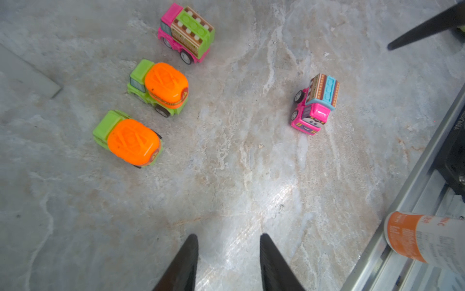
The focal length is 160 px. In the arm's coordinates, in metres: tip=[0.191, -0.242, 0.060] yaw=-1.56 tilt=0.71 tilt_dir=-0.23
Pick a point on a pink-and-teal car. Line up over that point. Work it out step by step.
Pink-and-teal car: pixel (317, 98)
Going straight down, the gripper lands at: (214, 223)
Offset right in the image ~ 0.093 m
Offset up in the image ~ 0.107 m
Image right, in the arm's axes = (cos(yaw), sin(yaw)) = (cos(-1.56), sin(-1.56)) = (0.011, -1.000)
Image up, in the arm's axes = (-sin(yaw), cos(yaw)) = (1.000, 0.011)
Move = offset right * image right + offset up * image up = 0.093 * (0.011, -1.000) + 0.107 * (1.000, 0.011) = (0.108, -0.092) m
Goal = tip + move = (0.191, -0.242) + (0.108, -0.092) = (0.299, -0.334) m
Distance to move = sqrt(0.108**2 + (-0.092)**2) = 0.142 m
Lined up already (within 0.02 m)? 0.142 >= 0.02, so no
